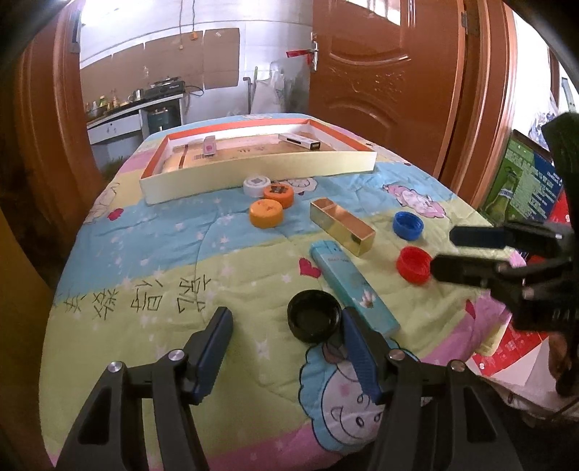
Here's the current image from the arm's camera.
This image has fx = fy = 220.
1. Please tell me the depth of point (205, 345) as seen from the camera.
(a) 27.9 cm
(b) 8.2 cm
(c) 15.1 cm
(b)
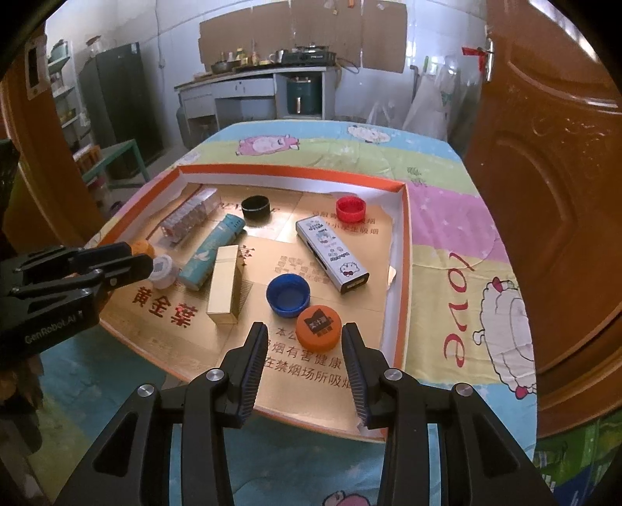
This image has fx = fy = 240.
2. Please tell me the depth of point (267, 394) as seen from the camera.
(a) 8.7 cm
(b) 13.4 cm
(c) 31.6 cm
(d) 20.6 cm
(b)
